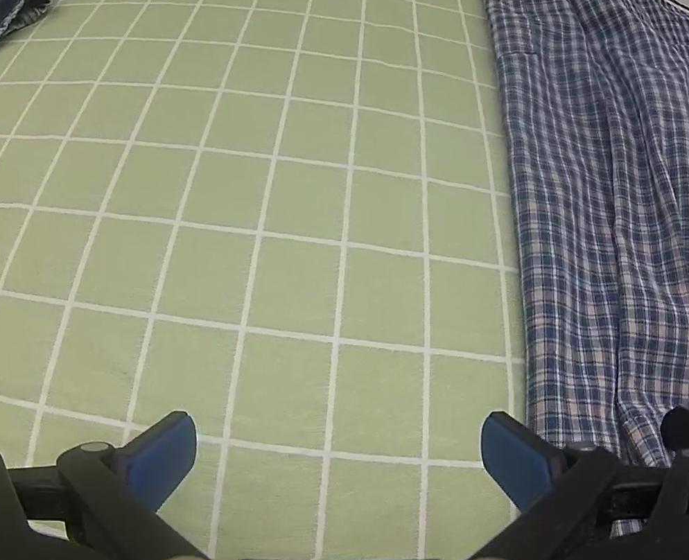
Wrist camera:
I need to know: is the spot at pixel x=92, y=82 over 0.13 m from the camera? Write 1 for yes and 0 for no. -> 1
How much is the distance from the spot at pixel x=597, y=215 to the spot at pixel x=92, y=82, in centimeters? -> Somewhere around 30.5 cm.
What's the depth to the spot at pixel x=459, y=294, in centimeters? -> Roughly 23.4 cm.
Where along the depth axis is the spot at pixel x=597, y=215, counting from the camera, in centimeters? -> Somewhere near 26.7 cm.
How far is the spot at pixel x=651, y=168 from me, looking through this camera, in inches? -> 10.1 in from the camera.
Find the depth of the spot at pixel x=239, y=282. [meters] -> 0.220 m or so.
